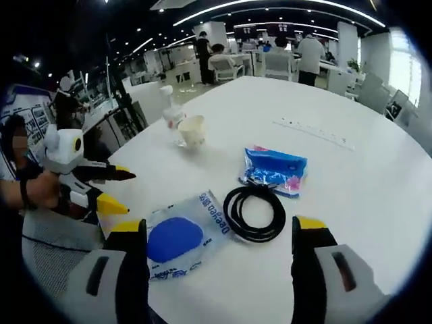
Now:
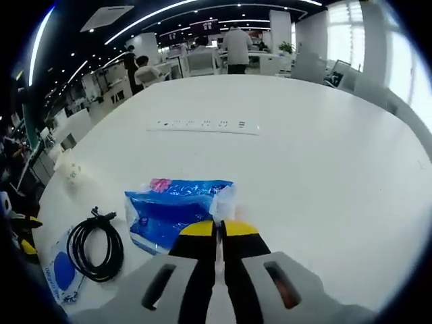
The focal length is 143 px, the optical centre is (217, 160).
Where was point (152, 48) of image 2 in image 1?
[222, 38]
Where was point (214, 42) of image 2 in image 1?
[288, 45]
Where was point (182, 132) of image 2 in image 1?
[300, 132]
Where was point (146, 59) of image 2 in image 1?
[222, 48]
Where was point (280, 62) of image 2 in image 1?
[348, 79]
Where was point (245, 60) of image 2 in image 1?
[316, 70]
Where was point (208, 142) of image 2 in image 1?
[323, 147]
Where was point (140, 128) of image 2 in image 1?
[254, 116]
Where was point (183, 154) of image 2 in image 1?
[308, 151]
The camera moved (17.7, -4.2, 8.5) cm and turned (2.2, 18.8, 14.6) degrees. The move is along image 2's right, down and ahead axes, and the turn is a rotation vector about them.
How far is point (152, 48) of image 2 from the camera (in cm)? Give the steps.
In image 1: (222, 38)
Lens distortion: too large to triangulate
Depth ≈ 311.1 cm
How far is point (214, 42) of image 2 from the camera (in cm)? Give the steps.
In image 1: (288, 45)
Lens distortion: too large to triangulate
Depth ≈ 214.7 cm
